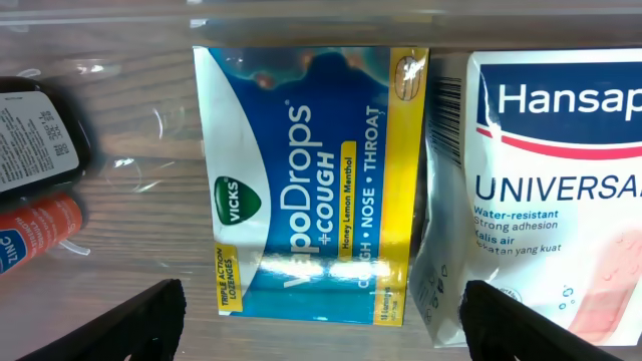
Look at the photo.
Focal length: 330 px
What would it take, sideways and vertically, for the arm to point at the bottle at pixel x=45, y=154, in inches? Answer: left: 4.7 in; up: 0.9 in
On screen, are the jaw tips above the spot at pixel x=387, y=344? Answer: yes
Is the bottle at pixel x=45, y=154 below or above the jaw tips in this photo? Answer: above
